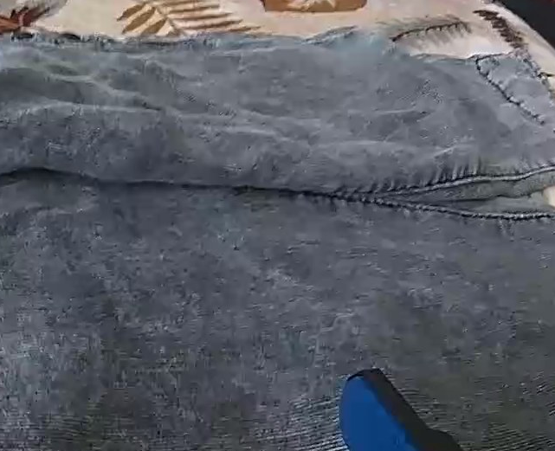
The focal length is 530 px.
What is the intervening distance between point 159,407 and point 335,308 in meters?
0.08

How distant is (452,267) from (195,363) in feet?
0.43

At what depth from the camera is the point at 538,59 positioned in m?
0.56

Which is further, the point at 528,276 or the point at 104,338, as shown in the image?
the point at 528,276

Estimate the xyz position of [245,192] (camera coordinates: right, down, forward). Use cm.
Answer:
(-1.3, -1.4, 22.5)

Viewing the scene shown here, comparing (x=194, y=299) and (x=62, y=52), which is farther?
(x=62, y=52)

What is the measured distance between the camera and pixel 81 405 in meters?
0.13

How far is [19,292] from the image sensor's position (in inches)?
5.76

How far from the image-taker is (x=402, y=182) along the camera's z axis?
0.25 metres

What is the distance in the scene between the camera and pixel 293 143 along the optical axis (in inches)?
9.20

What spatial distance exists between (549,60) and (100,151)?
0.58m

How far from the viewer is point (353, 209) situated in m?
0.24

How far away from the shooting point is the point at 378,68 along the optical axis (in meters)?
0.34

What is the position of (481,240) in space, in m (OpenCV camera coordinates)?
(0.103, 0.007, 0.253)

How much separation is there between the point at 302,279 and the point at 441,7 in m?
0.54

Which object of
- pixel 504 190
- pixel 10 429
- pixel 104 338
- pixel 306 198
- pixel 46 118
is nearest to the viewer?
pixel 10 429

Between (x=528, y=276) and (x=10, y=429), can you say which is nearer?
(x=10, y=429)

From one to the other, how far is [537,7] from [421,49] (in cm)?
34.1

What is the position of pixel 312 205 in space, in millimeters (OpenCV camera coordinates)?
(16, -8, 233)

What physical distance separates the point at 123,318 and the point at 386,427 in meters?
0.09

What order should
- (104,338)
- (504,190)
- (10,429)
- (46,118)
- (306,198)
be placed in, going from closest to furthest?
(10,429) < (104,338) < (46,118) < (306,198) < (504,190)

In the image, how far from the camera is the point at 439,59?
43.2cm

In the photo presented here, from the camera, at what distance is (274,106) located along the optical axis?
28.2 cm
